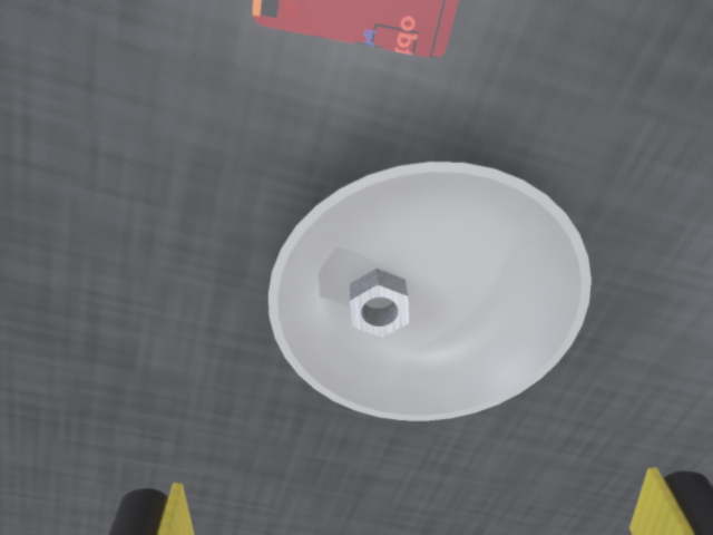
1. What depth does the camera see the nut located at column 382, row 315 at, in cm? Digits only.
22
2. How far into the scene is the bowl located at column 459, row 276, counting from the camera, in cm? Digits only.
21
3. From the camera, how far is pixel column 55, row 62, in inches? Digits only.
7
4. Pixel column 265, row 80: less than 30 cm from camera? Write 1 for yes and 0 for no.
1
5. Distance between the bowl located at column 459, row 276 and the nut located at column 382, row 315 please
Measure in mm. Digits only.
30
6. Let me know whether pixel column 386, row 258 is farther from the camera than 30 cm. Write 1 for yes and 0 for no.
0
